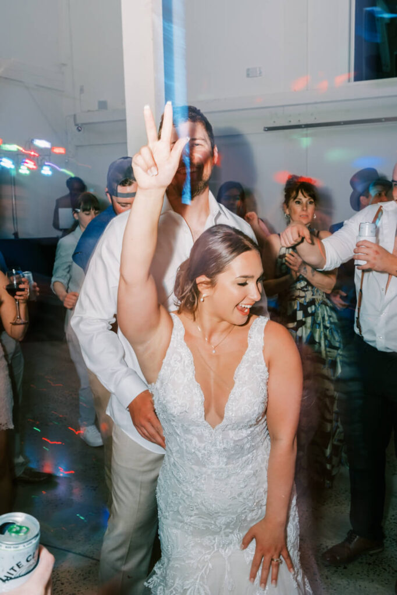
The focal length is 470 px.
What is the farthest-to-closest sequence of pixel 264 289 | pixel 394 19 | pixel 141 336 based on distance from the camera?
pixel 394 19 > pixel 264 289 > pixel 141 336

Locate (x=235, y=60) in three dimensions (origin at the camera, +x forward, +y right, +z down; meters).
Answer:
(4.34, 0.34, -2.19)

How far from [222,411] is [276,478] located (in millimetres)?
173

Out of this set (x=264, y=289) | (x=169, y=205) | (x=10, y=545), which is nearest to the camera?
(x=10, y=545)

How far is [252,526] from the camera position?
3.24 feet

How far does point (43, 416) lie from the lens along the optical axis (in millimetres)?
2998

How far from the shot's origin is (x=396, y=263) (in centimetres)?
136

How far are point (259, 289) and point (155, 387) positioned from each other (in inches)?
12.3

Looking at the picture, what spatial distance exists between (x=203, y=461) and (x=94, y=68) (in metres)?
6.00

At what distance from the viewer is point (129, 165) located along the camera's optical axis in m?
1.56

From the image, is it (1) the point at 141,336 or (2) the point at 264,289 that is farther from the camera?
(2) the point at 264,289

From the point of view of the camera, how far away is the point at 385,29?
3707 millimetres

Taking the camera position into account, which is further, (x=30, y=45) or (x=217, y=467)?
(x=30, y=45)

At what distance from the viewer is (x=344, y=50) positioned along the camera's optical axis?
12.9 feet

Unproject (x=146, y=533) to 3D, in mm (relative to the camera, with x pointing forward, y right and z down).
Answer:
(1205, -132, 606)

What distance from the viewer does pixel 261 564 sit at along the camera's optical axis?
3.13 feet

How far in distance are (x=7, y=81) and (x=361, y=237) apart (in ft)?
18.5

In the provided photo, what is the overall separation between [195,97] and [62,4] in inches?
108

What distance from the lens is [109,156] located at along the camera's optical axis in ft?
18.1

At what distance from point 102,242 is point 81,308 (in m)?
0.18

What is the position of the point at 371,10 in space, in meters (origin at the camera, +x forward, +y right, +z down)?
(3.76, 1.38, -2.30)

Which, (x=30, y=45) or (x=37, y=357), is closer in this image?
(x=37, y=357)

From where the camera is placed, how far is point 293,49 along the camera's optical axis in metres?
4.11
